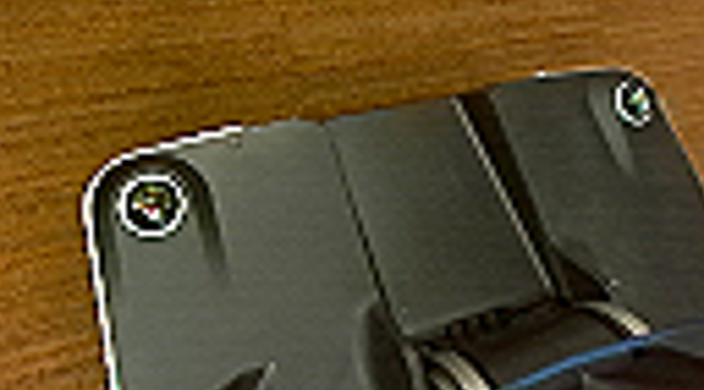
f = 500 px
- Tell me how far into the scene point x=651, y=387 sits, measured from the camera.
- Roughly 33.0 cm.
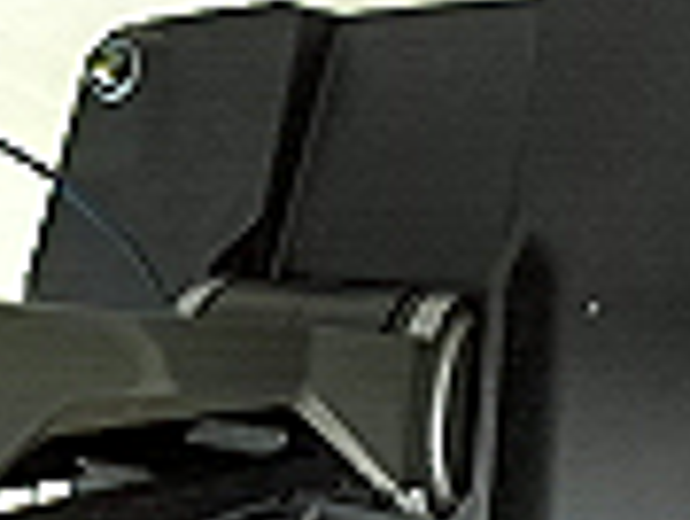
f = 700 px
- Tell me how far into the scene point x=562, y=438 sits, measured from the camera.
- Roughly 38.3 cm.
